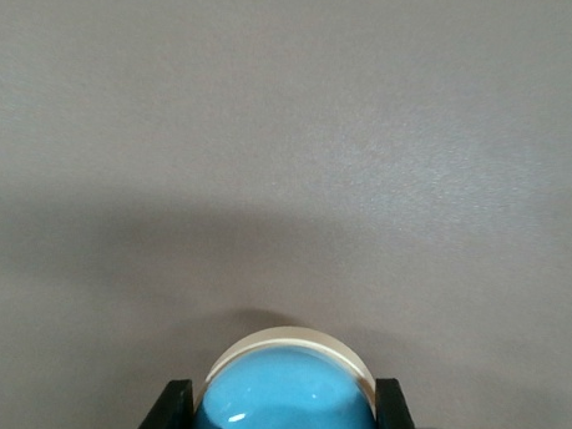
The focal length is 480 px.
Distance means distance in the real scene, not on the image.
how far between the spot at x=91, y=21 and the spot at x=107, y=116

3.9 cm

Can you estimate how far the spot at x=359, y=161 is from the spot at x=242, y=109?

5.2 cm

Give the 3D distance separating the spot at x=452, y=253 and the spot at x=309, y=277.

6.1 cm

Is the gap between the camera and the spot at x=309, y=277 smaller than 9 cm? Answer yes or no.

no

